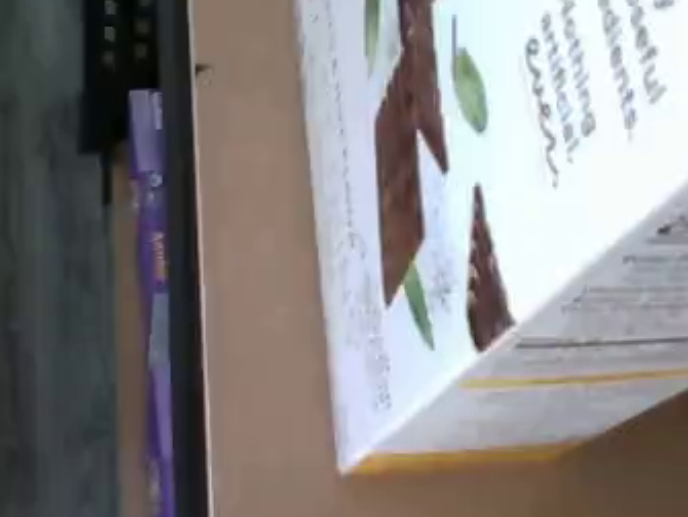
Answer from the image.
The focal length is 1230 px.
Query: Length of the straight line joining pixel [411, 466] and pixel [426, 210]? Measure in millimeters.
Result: 100 millimeters
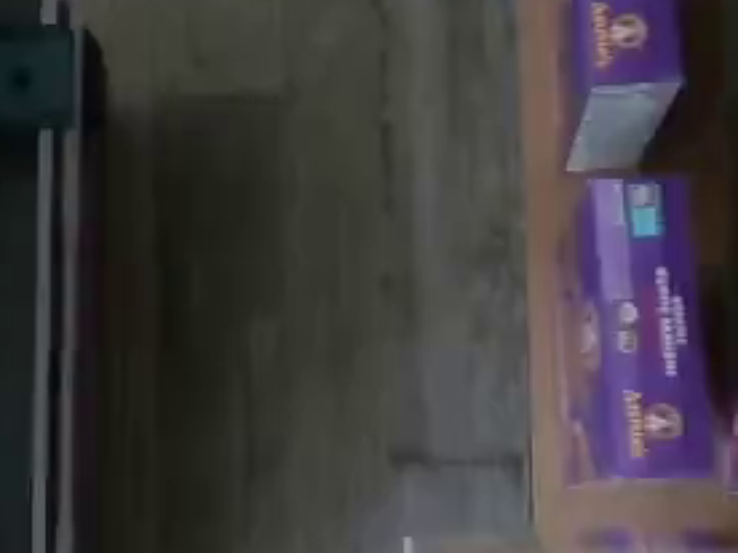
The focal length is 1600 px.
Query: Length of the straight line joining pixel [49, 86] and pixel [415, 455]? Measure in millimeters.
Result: 421 millimeters
